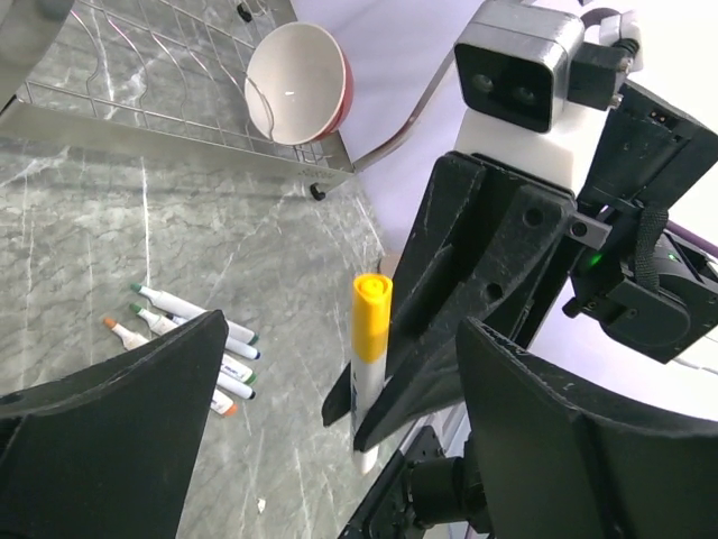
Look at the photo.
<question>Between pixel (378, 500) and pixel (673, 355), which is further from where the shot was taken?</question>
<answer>pixel (378, 500)</answer>
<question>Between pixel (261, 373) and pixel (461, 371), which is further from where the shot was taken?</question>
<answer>pixel (261, 373)</answer>
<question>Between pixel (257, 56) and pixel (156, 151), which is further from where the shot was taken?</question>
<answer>pixel (257, 56)</answer>
